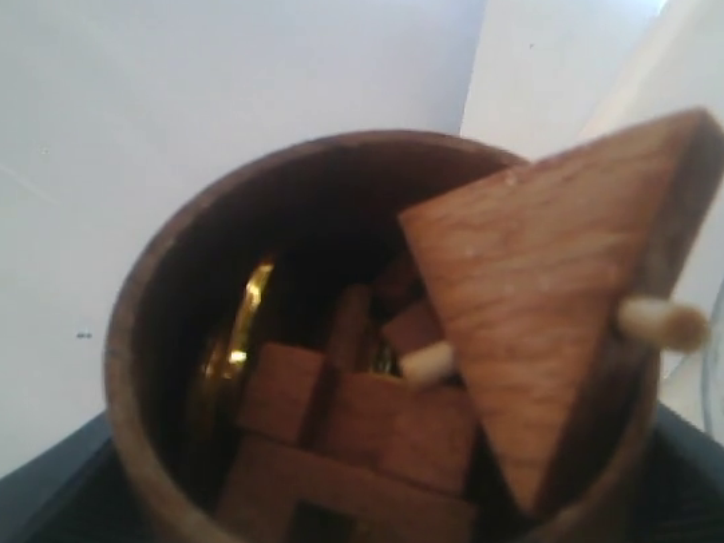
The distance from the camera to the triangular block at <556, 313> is 7.5 centimetres.
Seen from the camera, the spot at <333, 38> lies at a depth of 63.0 centimetres.
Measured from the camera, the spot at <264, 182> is 10.4 centimetres away.
